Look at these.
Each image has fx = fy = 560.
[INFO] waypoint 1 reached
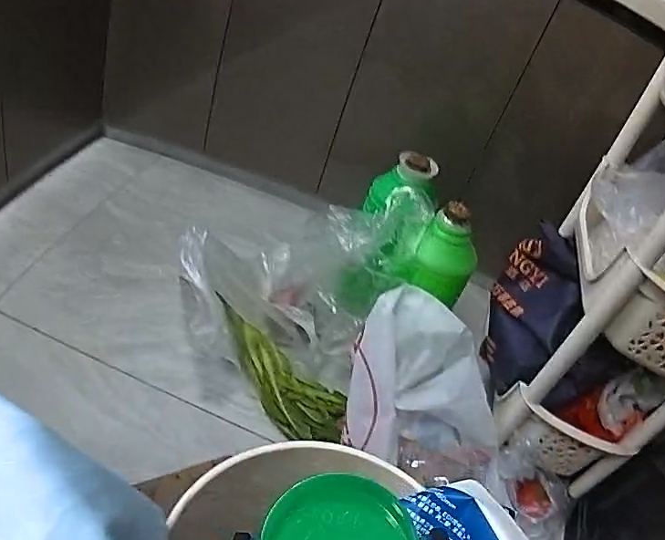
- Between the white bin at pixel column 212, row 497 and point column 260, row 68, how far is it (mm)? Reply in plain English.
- About 1065 mm.
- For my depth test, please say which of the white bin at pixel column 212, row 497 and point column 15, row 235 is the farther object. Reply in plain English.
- Point column 15, row 235 is more distant.
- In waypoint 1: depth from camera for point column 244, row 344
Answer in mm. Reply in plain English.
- I'd estimate 964 mm.
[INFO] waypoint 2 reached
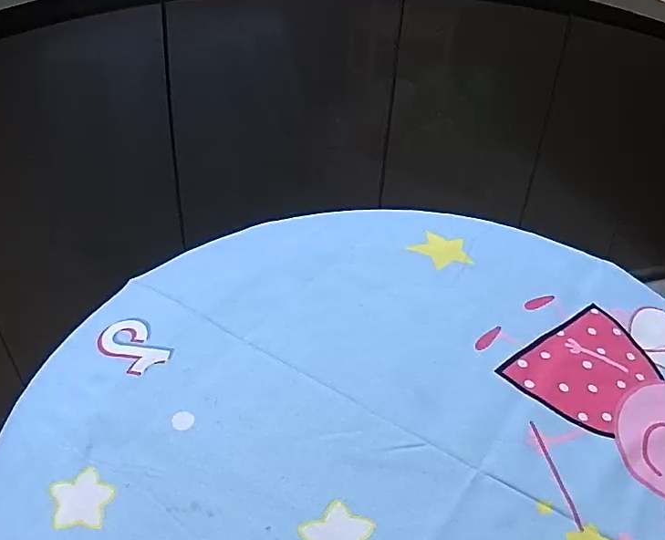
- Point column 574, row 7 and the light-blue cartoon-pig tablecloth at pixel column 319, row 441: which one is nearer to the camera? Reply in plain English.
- The light-blue cartoon-pig tablecloth at pixel column 319, row 441 is the nearer one.
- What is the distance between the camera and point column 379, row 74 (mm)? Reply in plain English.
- Looks like 841 mm.
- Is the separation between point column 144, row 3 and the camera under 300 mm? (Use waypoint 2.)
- no
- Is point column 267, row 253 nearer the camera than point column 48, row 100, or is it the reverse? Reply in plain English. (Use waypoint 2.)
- Going with point column 267, row 253.
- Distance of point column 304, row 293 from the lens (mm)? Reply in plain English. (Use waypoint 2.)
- About 402 mm from the camera.
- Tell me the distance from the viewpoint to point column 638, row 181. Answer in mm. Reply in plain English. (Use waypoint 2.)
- It's roughly 1199 mm from the lens.
